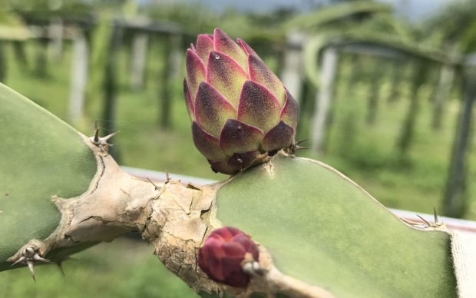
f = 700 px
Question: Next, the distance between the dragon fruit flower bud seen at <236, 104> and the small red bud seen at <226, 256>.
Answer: 5.3 centimetres

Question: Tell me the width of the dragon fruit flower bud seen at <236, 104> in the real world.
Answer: 2.8 centimetres

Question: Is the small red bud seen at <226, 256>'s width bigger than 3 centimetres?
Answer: No

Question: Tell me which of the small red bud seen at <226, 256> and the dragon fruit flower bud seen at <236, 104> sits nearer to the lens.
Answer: The small red bud

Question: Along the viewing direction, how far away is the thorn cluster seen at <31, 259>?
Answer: 19.7 centimetres

